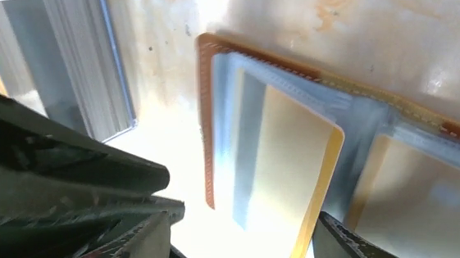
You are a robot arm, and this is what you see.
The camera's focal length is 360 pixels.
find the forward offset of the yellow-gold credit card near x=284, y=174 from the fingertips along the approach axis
1.2 cm
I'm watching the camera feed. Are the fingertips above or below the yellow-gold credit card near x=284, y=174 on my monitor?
below
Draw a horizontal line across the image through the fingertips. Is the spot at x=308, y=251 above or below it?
below
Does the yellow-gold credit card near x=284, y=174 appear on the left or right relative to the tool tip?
right
